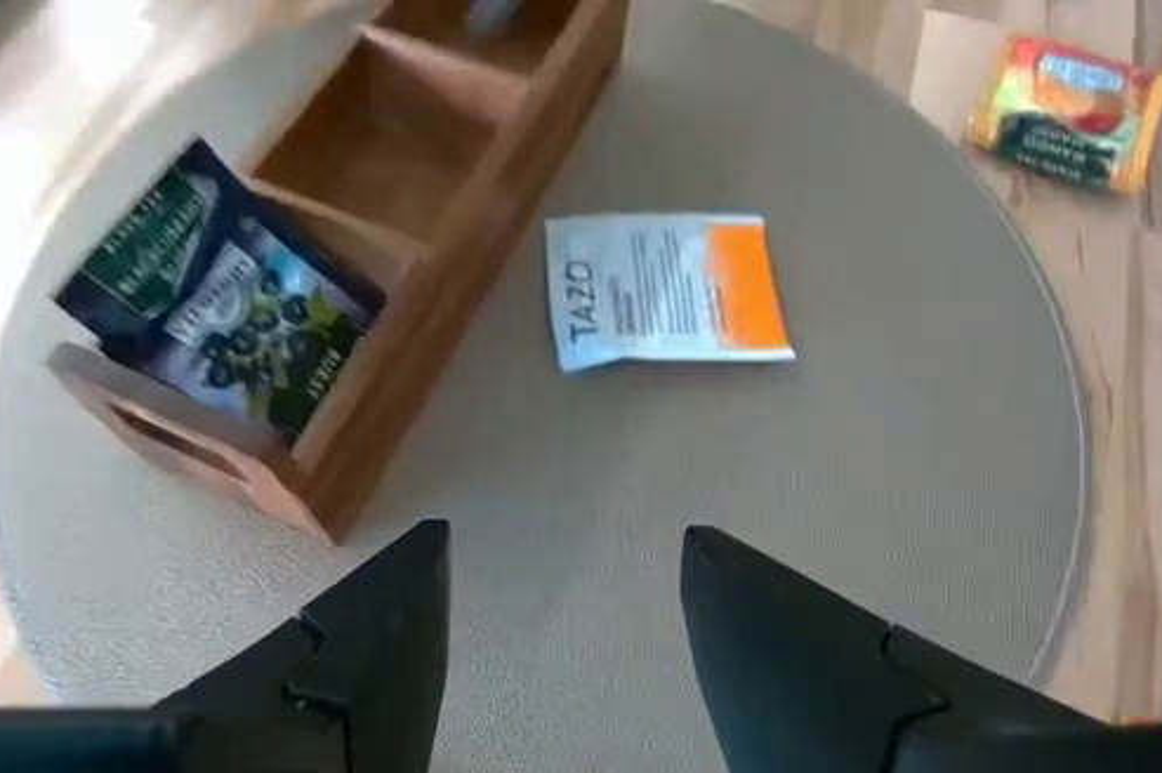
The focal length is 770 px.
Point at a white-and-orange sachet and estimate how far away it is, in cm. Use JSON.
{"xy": [668, 288], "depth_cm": 27.3}
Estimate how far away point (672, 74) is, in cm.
32.6
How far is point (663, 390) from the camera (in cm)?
26.2
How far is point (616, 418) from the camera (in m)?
0.258
